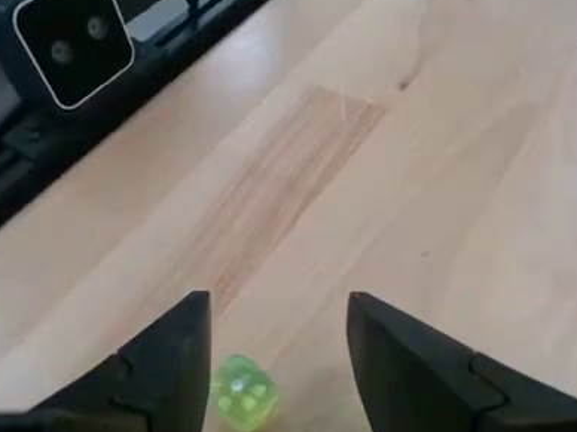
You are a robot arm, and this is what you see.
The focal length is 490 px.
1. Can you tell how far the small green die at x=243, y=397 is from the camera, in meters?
Its depth is about 0.122 meters.
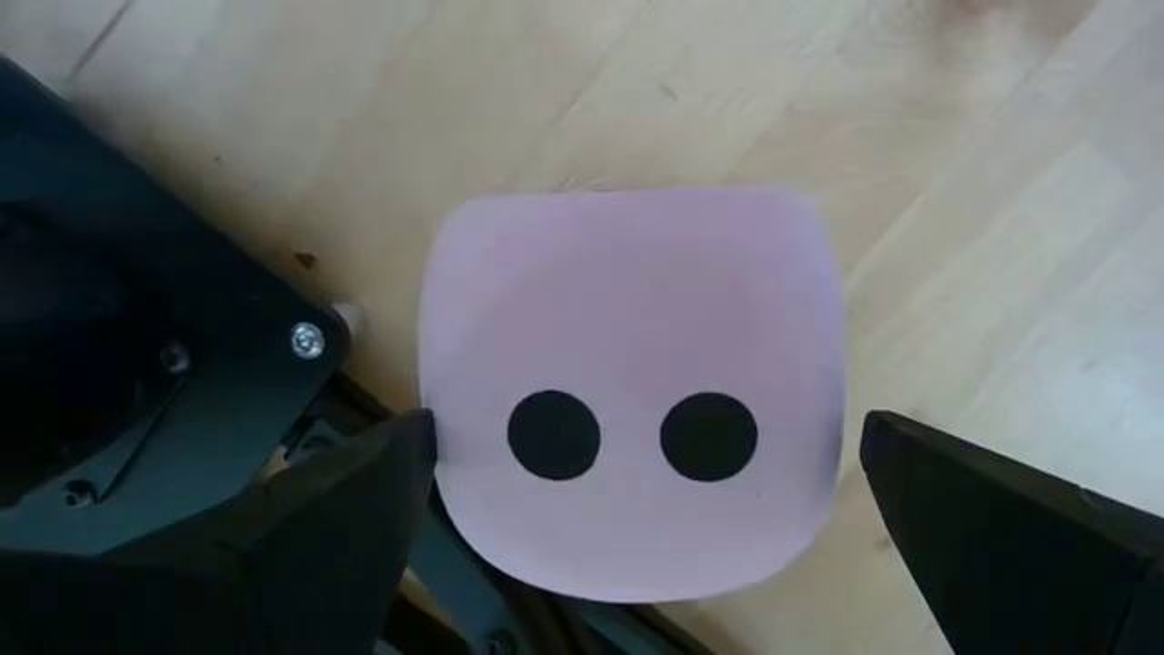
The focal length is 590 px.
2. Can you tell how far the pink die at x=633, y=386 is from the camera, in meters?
Its depth is about 0.109 meters.
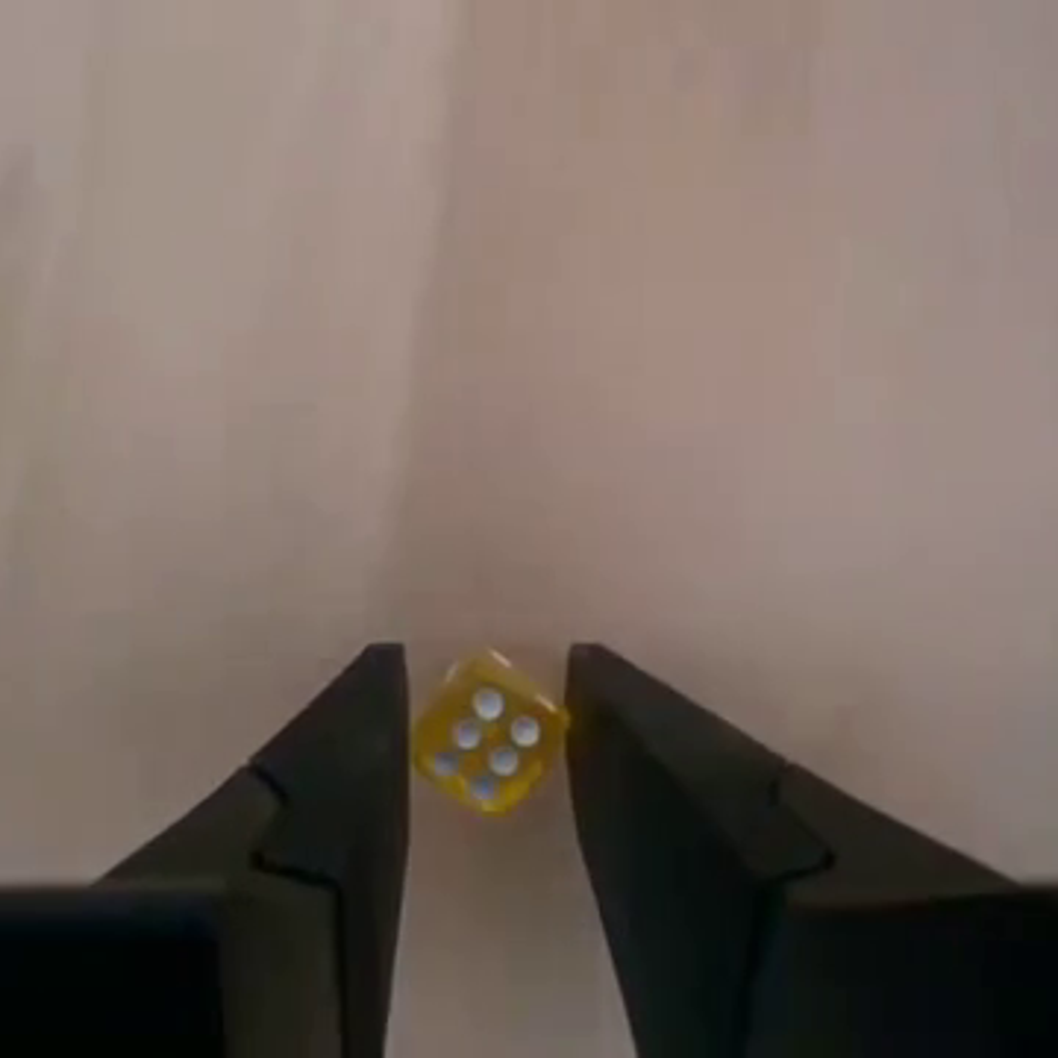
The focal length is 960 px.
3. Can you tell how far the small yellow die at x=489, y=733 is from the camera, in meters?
Its depth is about 0.110 meters.
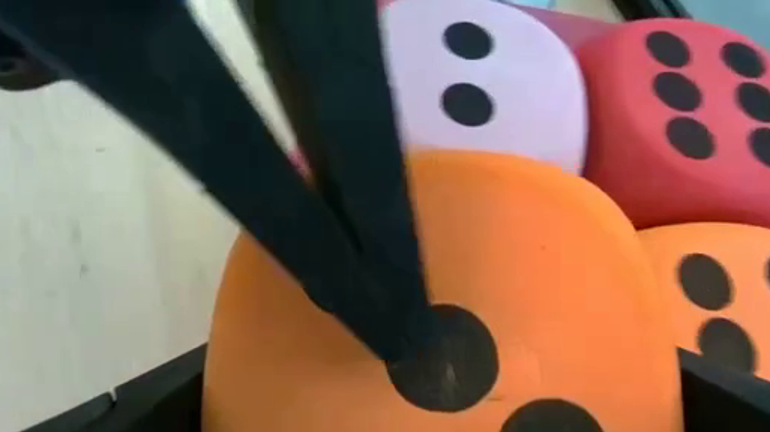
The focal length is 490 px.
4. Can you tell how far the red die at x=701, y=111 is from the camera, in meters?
Its depth is about 0.161 meters.
